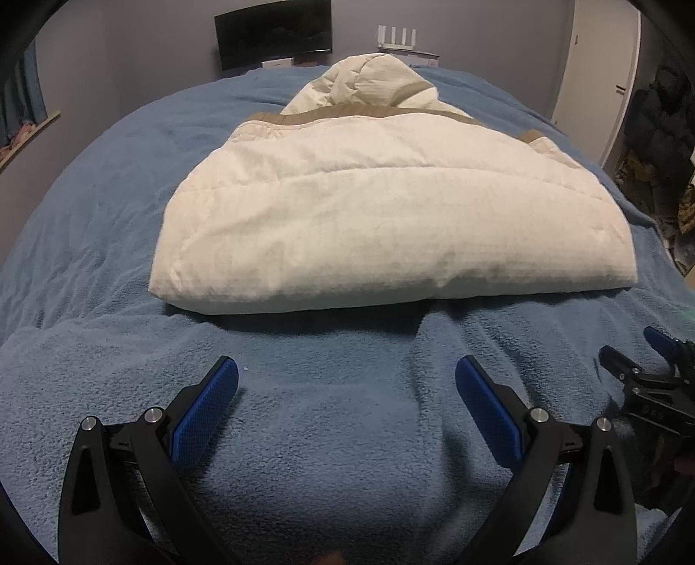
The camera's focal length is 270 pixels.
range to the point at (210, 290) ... 148 mm.
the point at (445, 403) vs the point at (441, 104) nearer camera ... The point at (445, 403).
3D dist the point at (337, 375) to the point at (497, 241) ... 126 mm.
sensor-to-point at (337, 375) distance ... 151 mm.
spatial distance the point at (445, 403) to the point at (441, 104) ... 386 mm.
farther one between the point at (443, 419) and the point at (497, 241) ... The point at (497, 241).
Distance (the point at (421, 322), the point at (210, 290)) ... 134 mm.
